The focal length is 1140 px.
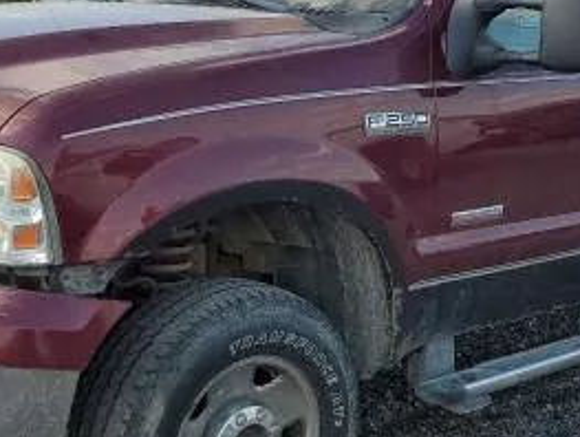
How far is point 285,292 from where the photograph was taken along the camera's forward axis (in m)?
3.08

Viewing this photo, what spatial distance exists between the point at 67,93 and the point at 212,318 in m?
0.64

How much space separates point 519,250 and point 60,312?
1.70 meters

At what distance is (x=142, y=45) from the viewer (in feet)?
9.85

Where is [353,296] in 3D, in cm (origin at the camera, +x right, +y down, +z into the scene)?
(19, 23, 339)

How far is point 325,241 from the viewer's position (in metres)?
3.32

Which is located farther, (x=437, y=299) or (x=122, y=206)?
(x=437, y=299)

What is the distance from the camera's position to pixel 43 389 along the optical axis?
8.36 feet

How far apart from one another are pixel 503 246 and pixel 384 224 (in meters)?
0.58

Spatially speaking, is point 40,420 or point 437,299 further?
point 437,299

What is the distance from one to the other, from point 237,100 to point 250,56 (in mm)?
162

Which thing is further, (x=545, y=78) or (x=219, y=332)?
(x=545, y=78)

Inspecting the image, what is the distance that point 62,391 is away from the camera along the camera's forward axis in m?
2.58

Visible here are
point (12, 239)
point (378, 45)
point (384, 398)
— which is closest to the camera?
point (12, 239)

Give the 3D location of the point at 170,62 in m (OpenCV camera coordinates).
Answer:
(-0.29, -0.38, 2.84)

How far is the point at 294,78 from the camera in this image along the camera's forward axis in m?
3.01

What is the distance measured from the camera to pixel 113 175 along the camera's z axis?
2623 mm

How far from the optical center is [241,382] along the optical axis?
9.74 feet

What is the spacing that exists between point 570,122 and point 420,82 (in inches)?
28.2

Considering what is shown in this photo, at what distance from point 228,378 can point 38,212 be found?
2.31 feet

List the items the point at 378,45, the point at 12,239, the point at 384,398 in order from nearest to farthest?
the point at 12,239, the point at 378,45, the point at 384,398

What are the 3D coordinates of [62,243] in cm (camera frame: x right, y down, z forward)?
(-51, 6, 255)

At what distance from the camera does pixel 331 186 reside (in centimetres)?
305
